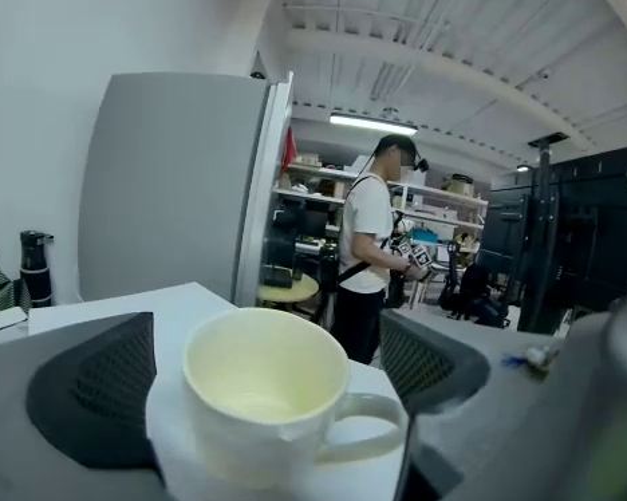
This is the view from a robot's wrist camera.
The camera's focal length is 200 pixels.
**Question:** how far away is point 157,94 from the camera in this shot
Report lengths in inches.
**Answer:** 13 inches.

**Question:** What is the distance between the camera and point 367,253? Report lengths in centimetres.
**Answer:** 95 centimetres.

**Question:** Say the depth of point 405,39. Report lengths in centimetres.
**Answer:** 122 centimetres.

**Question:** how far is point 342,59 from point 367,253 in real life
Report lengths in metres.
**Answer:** 2.29 metres.

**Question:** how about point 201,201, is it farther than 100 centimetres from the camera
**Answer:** No.

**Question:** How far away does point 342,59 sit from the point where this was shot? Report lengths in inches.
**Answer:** 66 inches.

